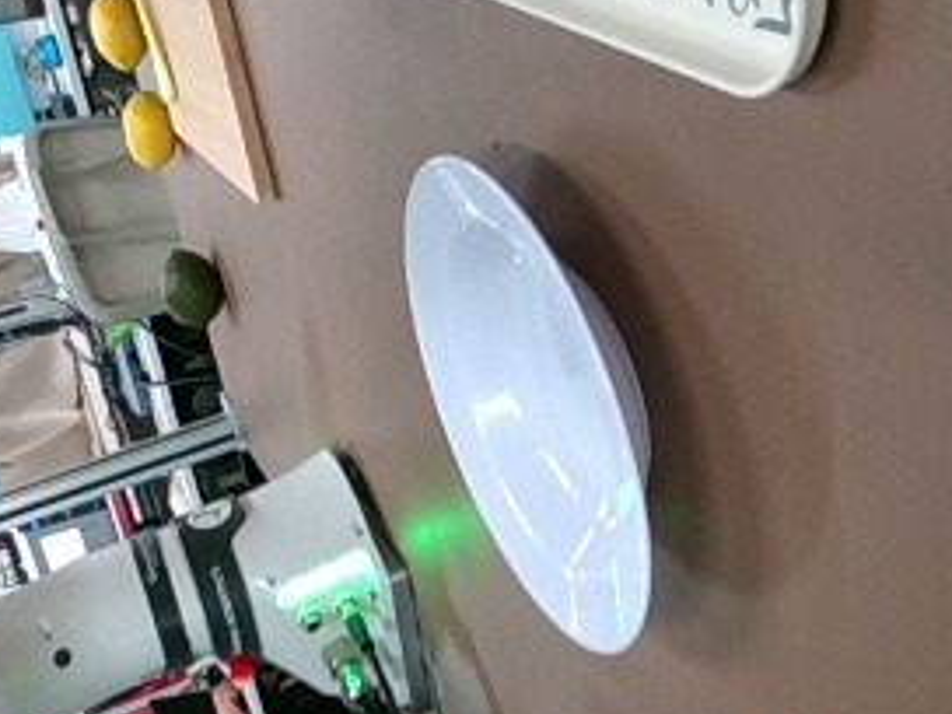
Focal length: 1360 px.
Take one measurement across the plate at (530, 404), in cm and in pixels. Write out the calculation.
Actual size ≈ 21.0 cm
Opposite edges: (436, 160), (639, 633)
Size in pixels = sqrt((639 - 436)^2 + (633 - 160)^2) = 515 px
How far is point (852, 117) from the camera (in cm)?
35.8
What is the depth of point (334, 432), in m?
1.136
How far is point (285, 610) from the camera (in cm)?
105.4
